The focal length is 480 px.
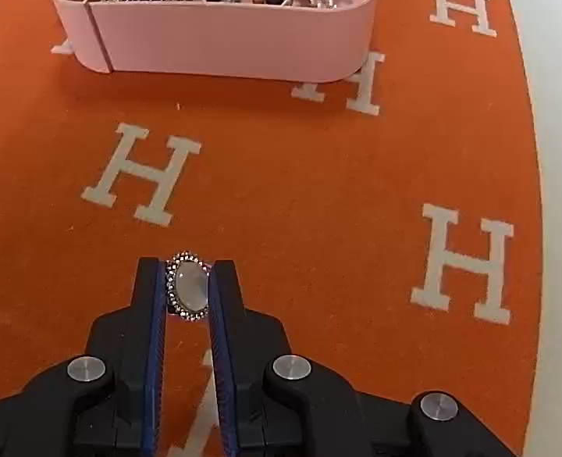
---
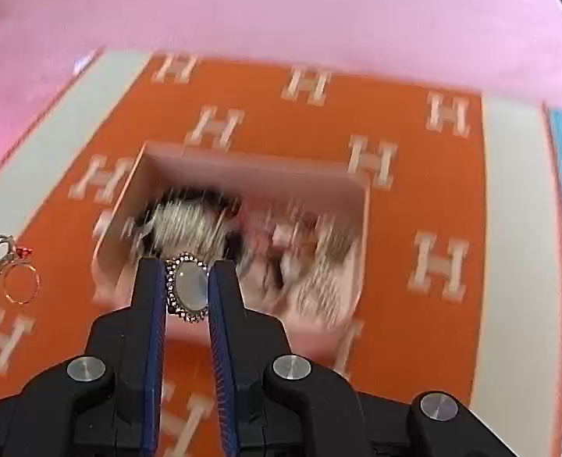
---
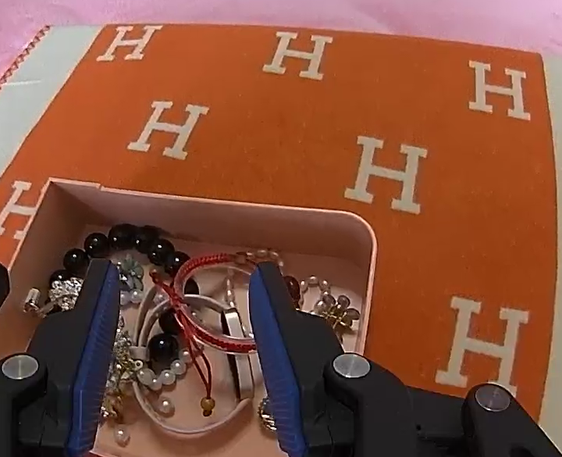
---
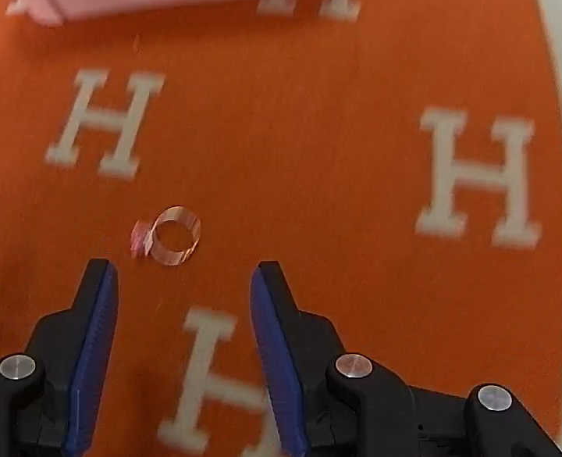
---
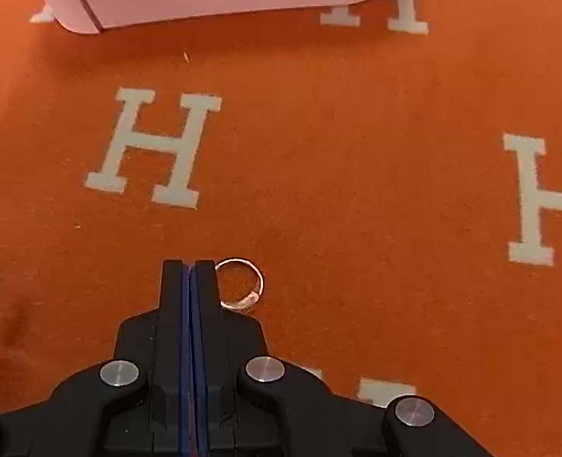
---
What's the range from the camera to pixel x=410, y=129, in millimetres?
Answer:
approximately 162 mm
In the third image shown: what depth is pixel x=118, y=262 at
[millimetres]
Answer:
approximately 265 mm
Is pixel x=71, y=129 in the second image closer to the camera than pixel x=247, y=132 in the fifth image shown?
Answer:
no
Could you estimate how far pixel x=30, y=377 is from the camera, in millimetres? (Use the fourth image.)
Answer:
approximately 73 mm
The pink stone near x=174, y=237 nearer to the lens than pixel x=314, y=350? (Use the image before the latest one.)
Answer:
no
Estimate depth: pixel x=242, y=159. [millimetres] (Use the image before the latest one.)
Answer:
approximately 174 mm
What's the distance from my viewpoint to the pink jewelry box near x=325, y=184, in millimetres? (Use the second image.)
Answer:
approximately 359 mm
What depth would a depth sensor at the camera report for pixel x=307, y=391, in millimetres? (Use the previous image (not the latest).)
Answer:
approximately 83 mm
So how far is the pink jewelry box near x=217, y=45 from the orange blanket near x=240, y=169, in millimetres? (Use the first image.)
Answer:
approximately 64 mm
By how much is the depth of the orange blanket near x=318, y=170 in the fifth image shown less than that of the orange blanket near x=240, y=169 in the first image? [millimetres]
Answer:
54 mm
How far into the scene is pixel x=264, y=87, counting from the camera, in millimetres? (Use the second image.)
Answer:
approximately 481 mm
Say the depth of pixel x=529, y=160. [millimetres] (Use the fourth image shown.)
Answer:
approximately 160 mm
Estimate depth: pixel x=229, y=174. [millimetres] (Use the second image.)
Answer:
approximately 369 mm
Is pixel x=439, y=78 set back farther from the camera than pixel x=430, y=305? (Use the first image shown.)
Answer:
yes
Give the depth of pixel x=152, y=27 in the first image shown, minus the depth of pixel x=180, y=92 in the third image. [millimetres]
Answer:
-121 mm
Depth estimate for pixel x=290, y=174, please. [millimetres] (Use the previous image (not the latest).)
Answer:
approximately 170 mm
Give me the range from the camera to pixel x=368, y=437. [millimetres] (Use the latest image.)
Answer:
approximately 74 mm
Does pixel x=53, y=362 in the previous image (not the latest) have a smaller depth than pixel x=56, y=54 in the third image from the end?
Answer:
yes
